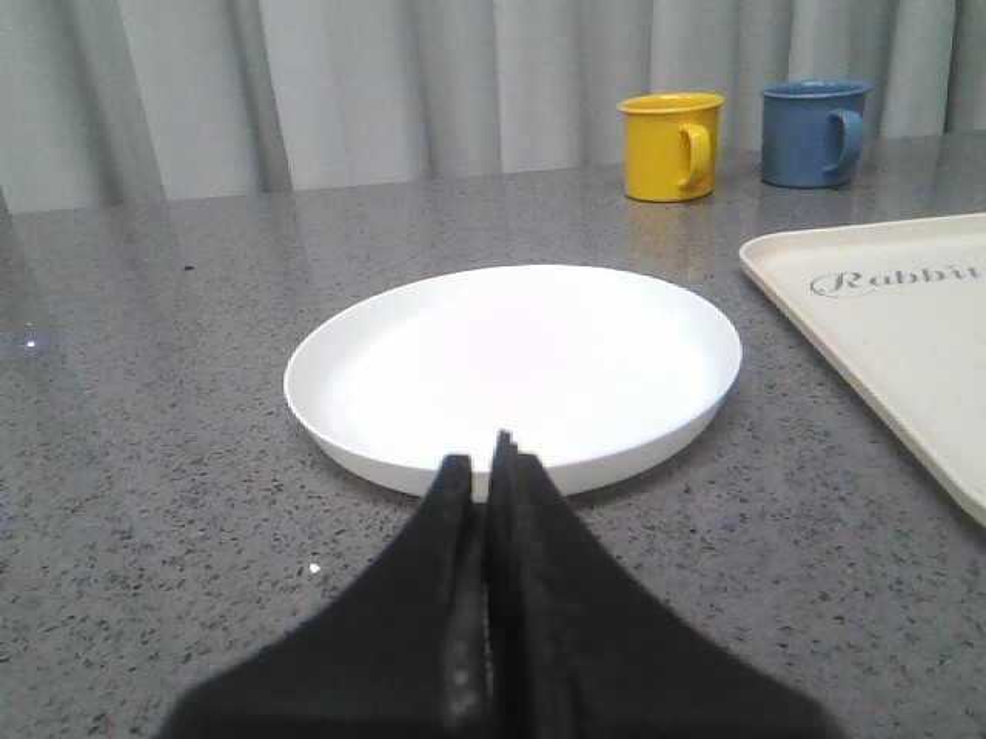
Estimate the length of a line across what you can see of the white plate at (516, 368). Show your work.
Actual span ≈ 16.8 cm
Edges: (285, 398), (740, 366)
Apparent span = √((740 − 285)² + (398 − 366)²) = 456 px
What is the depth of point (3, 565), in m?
0.242
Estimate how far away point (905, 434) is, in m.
0.250
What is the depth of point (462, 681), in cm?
6.9
